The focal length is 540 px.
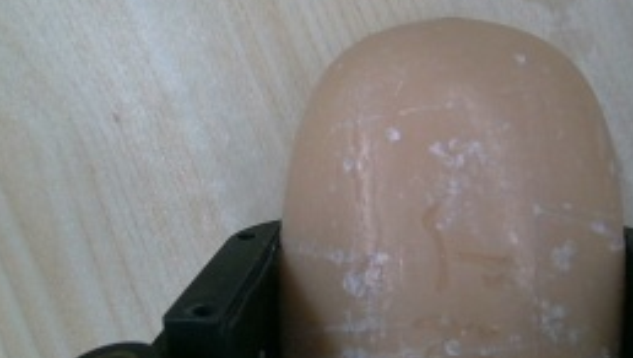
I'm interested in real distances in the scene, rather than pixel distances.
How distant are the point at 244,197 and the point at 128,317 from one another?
3.5 cm

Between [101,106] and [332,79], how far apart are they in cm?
6.2

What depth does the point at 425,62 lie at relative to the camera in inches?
2.84

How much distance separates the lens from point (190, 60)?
0.385ft

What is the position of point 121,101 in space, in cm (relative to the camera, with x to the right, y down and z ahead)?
(-4.0, -1.6, 11.9)

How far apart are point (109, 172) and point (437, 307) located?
0.081 metres

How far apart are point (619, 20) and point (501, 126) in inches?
2.33

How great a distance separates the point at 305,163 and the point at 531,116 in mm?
31

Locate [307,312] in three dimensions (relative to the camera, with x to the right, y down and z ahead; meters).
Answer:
(-0.001, 0.018, 0.073)

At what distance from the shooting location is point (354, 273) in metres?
0.068

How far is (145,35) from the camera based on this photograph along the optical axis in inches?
4.68

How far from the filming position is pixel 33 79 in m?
0.122

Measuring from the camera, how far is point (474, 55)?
0.072 meters

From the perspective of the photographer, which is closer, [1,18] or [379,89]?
[379,89]

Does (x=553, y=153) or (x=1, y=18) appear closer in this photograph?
(x=553, y=153)

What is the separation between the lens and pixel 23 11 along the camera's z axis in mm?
123

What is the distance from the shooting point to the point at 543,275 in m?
0.064

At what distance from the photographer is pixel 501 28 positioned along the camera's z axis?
7.7 centimetres

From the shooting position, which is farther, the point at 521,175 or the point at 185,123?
the point at 185,123

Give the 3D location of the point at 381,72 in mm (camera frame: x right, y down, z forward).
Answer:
(9, -14, 73)
